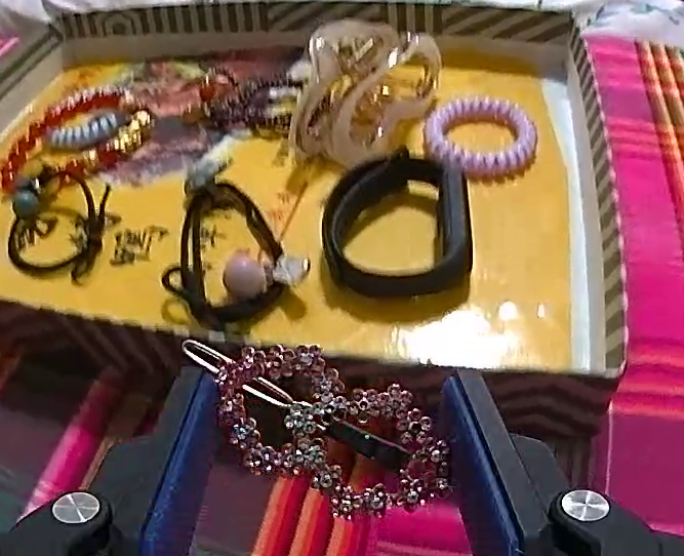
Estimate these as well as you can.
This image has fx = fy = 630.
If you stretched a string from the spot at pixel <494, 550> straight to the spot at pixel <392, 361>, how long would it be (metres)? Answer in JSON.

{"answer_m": 0.086}

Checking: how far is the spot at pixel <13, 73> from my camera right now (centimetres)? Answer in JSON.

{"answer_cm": 33.4}

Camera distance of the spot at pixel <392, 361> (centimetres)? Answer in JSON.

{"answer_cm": 16.5}

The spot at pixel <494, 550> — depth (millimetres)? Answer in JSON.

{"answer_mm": 82}

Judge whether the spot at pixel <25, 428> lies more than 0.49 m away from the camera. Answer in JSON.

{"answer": false}

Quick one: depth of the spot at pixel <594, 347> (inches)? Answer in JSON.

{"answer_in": 7.6}

